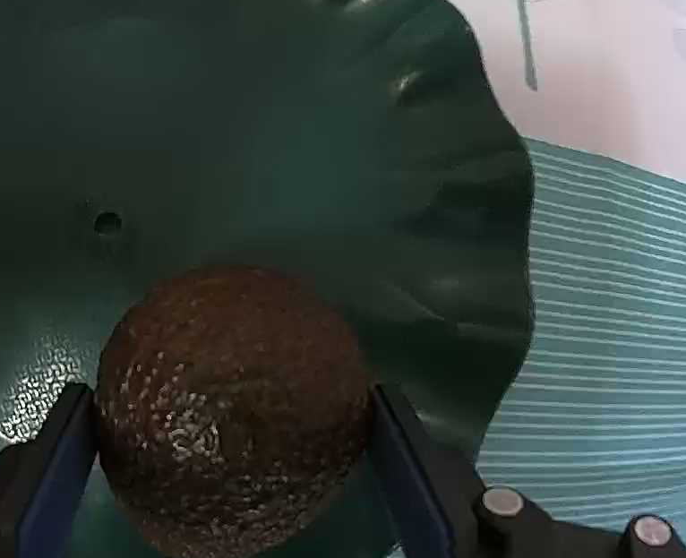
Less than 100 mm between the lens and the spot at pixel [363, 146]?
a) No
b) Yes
a
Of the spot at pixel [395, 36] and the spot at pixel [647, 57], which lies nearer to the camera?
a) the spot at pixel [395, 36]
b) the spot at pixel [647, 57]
a
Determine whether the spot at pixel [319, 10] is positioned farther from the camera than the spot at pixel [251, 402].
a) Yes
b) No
a
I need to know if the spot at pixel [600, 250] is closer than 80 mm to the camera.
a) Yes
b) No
b
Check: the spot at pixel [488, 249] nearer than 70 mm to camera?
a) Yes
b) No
b
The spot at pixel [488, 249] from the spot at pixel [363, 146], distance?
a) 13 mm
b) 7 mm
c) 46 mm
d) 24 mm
c
